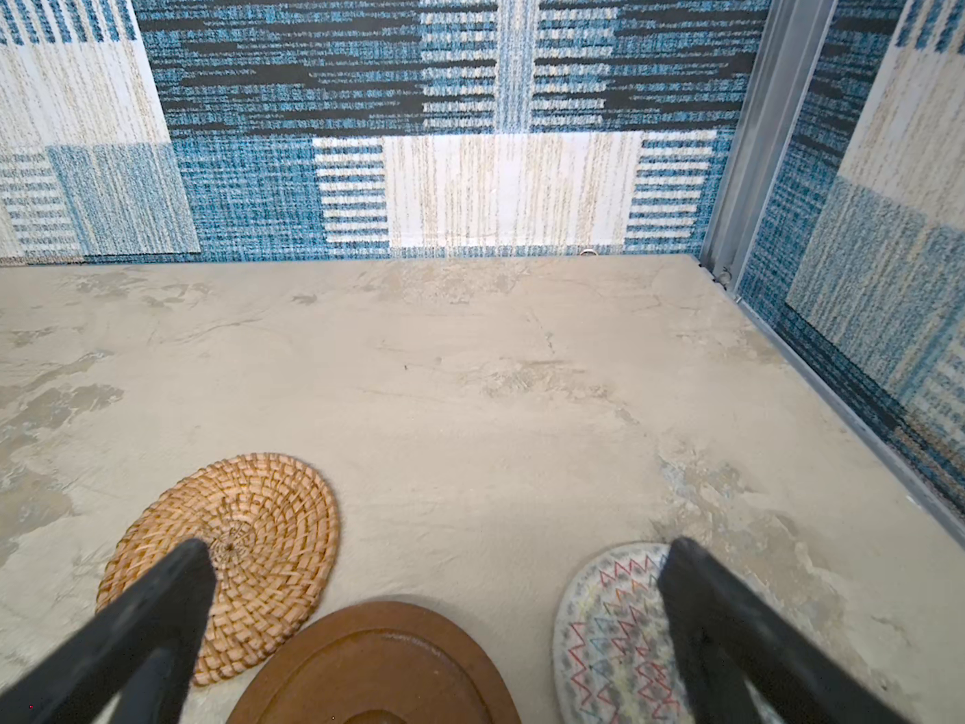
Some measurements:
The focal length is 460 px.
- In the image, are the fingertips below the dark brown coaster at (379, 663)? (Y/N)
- N
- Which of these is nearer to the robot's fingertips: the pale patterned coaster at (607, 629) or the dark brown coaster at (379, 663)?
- the dark brown coaster
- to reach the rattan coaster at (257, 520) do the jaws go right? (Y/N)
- N
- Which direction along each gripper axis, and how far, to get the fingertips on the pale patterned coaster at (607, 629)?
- right by 7.3 cm, then down by 11.3 cm, then forward by 5.4 cm
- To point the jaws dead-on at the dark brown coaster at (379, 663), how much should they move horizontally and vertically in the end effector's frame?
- left by 2.1 cm, then down by 11.1 cm
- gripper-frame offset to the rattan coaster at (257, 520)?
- left by 8.8 cm, then down by 10.7 cm, then forward by 10.2 cm
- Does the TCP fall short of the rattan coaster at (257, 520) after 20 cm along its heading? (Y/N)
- N
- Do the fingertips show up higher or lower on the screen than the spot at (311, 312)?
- lower
